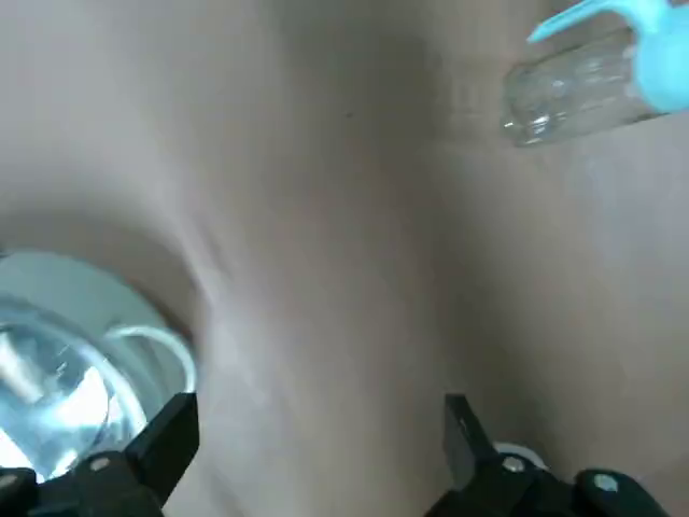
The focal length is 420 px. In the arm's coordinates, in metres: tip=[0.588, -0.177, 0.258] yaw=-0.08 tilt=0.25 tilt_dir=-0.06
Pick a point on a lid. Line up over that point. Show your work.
Lid: at (659, 24)
Spot straight below the gripper: (277, 285)
Offset right in the image: about 0.229 m
Offset up in the image: about 0.186 m
Image right, in the arm's axes = (cos(yaw), sin(yaw)) = (cos(-0.08), sin(-0.08)) = (0.997, -0.080)
Image up, in the arm's axes = (-sin(yaw), cos(yaw)) = (0.080, 0.997)
Move = offset right * image right + offset up * image up = 0.229 * (0.997, -0.080) + 0.186 * (0.080, 0.997) = (0.243, 0.167) m
New position = tip + move = (0.588, -0.177) + (0.243, 0.167) = (0.831, -0.010) m
Length of the move = sqrt(0.243^2 + 0.167^2) = 0.295 m
Lined up already (within 0.02 m)? 0.295 >= 0.02, so no
